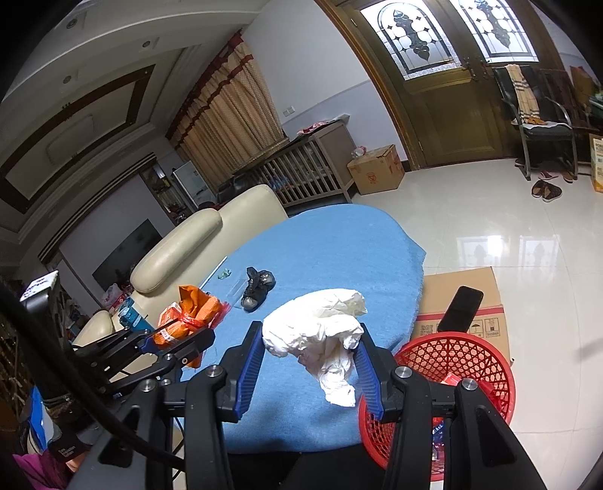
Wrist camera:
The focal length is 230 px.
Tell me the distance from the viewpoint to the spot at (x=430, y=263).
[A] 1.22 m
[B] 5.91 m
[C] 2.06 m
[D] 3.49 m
[A]
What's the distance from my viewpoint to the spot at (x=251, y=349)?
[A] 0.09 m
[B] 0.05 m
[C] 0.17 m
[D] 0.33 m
[A]
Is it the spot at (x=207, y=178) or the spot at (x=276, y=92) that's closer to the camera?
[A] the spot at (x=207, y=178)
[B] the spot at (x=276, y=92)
[B]
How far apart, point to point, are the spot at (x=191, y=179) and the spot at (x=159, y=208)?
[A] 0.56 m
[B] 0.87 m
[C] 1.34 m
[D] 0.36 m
[B]
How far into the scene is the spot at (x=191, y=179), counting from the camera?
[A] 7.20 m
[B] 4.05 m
[B]
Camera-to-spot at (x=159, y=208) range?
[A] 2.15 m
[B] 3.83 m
[B]
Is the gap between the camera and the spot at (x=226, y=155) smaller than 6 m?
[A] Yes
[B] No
[A]
